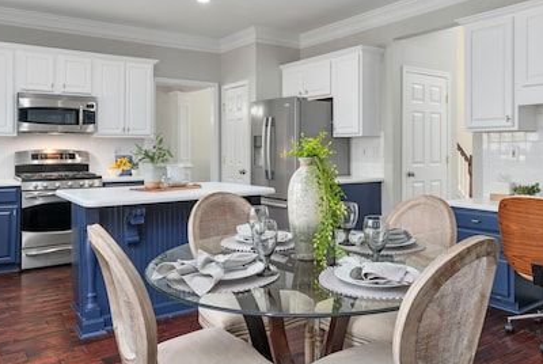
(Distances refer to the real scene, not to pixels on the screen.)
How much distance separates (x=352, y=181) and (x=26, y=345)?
305cm

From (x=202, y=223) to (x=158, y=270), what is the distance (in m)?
0.70

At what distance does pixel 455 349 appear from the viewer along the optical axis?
1386 millimetres

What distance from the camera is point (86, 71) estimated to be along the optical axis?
204 inches

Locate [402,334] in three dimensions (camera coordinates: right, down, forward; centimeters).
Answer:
(32, 37, 120)

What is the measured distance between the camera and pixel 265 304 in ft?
4.85

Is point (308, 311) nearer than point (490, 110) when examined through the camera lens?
Yes

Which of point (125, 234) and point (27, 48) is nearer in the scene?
point (125, 234)

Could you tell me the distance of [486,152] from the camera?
3988 mm

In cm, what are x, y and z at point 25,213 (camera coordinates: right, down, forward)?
(-234, 29, 470)

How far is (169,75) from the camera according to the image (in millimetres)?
5987

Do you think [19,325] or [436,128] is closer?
[19,325]

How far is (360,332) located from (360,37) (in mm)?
3844

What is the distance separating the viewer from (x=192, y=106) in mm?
7986

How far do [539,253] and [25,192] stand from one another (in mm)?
4366

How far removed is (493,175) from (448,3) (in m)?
1.58

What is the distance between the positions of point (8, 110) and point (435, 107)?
444 cm

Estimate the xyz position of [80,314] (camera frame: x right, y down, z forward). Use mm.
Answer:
(-1211, 835, 3180)

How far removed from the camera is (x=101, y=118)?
17.5 feet

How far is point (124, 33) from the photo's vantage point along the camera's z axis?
561 centimetres

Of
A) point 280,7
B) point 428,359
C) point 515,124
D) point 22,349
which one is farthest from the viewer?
point 280,7

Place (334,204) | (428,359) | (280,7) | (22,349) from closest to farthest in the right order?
(428,359)
(334,204)
(22,349)
(280,7)

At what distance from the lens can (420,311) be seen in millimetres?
1205
